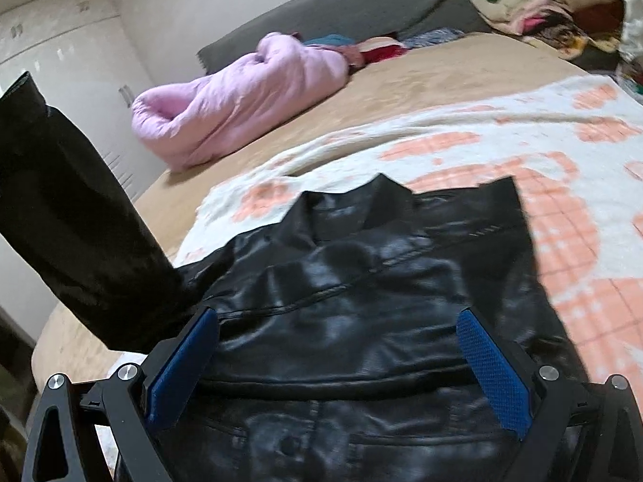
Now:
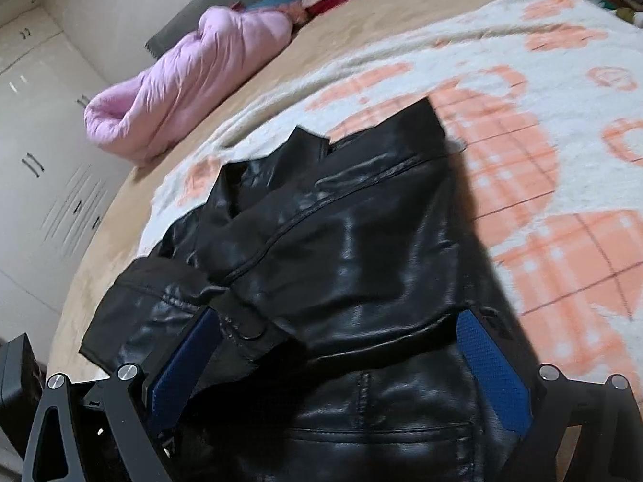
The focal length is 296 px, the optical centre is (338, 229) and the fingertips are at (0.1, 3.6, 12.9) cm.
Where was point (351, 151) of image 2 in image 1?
[450, 209]
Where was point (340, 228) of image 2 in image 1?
[445, 269]
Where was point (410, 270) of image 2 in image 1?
[501, 308]
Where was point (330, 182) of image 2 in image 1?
[435, 231]
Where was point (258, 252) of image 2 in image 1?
[355, 279]
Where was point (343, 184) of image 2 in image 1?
[447, 234]
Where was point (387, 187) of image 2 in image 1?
[484, 243]
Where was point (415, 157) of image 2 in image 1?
[506, 223]
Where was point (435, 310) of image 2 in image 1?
[523, 337]
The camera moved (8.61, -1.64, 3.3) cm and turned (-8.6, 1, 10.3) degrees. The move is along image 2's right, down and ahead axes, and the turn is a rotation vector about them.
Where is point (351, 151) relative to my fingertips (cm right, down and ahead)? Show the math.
In image 1: (450, 209)
Lens distortion: too large to triangulate
Depth by eye ~ 23.7 cm
Right of the camera ~ 1.1 cm
Down from the camera ~ -6.4 cm
From the fingertips = (right, down, depth) - fingertips = (1.1, -6.4, 23.7) - (0.1, 3.6, 12.9) = (1.0, -10.0, 10.8) cm
Would the fingertips close on that exact spot? no
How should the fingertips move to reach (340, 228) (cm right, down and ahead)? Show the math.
In image 1: (445, 269)
Lens distortion: too large to triangulate
Depth by eye ~ 20.0 cm
Right of the camera = (x - centre x) * depth / focal length = (340 - 338) * 20.0 / 296 = 0.1 cm
Down from the camera = (y - centre y) * depth / focal length = (228 - 229) * 20.0 / 296 = -0.1 cm
From the fingertips = (right, down, depth) - fingertips = (0.1, -0.1, 20.0) - (0.1, 3.6, 12.9) = (0.0, -3.7, 7.1) cm
Would the fingertips close on that exact spot? no
